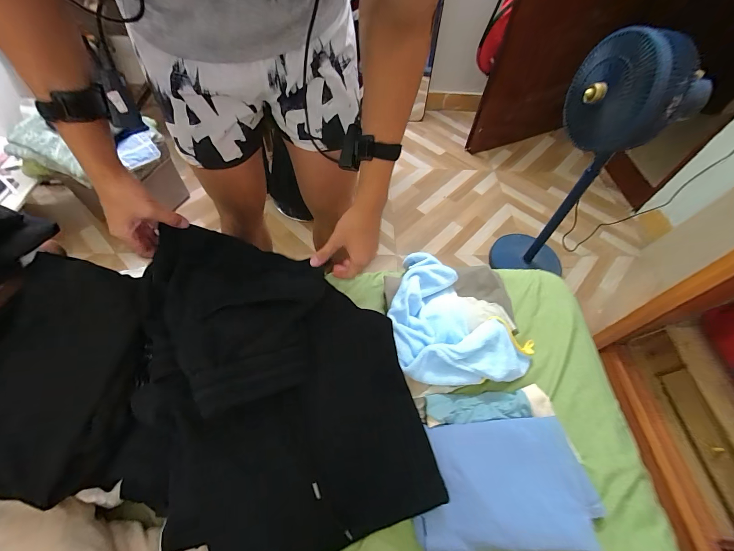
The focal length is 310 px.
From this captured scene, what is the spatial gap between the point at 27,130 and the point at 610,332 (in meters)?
1.943

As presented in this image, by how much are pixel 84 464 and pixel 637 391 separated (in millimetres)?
1179

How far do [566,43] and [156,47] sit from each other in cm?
156.7

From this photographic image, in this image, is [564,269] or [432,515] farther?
[564,269]

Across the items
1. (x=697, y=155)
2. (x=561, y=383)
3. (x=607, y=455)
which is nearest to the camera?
(x=607, y=455)

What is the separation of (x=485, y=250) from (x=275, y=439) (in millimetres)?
1152

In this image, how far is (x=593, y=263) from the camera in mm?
1161

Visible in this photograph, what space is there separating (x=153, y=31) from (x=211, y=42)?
0.098m

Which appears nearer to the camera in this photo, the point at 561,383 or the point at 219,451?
the point at 219,451

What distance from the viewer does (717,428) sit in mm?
703

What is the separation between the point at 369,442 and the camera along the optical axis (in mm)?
494

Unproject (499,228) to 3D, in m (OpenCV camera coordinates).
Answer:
(0.580, -0.204, 1.369)

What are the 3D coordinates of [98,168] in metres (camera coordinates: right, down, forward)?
(-0.366, -0.146, 0.430)

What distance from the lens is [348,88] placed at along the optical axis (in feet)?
1.867

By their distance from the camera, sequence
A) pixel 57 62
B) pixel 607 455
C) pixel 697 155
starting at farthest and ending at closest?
pixel 697 155
pixel 607 455
pixel 57 62

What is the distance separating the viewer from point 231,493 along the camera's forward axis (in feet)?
1.279

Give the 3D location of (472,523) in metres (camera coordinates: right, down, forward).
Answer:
(0.152, 0.357, 0.453)

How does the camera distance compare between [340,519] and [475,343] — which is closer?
[340,519]

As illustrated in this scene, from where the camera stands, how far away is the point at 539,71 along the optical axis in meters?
1.415

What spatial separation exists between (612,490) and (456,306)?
362 millimetres

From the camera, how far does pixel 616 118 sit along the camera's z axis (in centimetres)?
68.4

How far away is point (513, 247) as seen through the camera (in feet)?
4.126

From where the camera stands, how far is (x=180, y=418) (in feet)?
1.385
